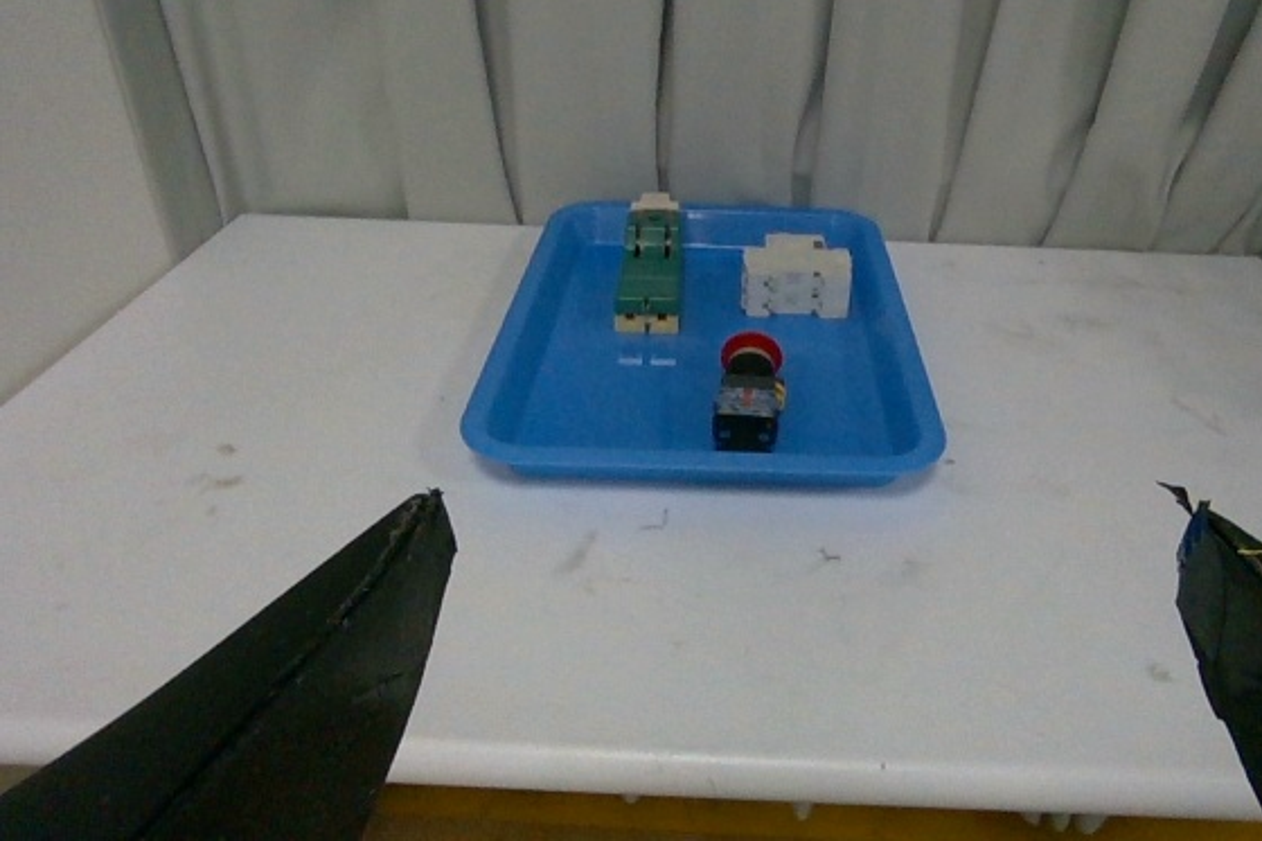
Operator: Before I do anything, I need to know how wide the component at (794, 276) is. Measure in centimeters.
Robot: approx. 7.4 cm
